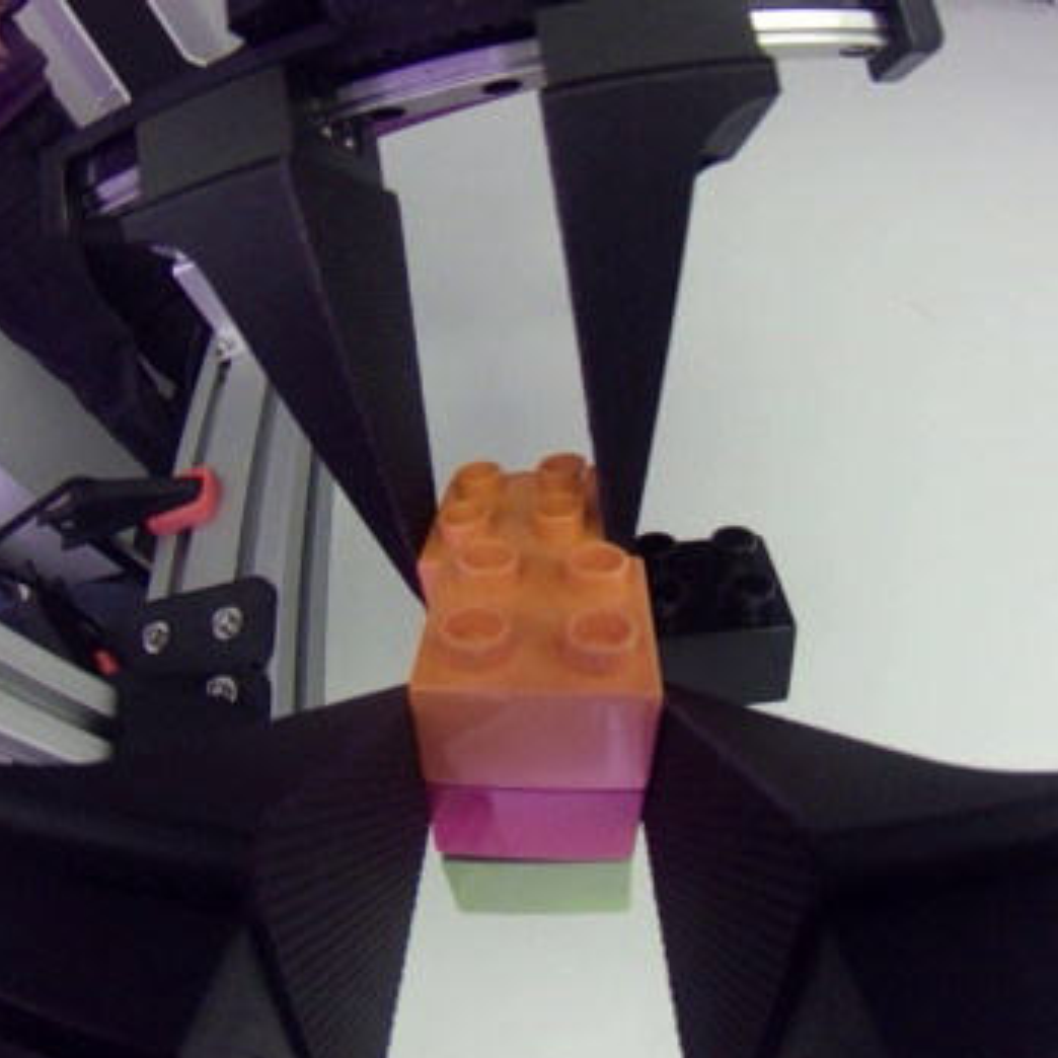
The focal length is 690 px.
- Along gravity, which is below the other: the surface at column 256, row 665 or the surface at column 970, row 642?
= surface at column 970, row 642
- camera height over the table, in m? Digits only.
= 0.243
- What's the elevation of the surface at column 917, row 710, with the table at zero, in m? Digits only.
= 0.000
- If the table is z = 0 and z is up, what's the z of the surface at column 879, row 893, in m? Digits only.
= 0.193
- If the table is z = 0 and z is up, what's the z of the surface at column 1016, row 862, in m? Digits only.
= 0.190
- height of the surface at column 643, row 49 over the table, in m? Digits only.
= 0.211
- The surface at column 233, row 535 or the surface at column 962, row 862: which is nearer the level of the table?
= surface at column 233, row 535
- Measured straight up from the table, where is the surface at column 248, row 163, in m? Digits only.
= 0.211
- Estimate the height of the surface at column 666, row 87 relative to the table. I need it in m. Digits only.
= 0.208
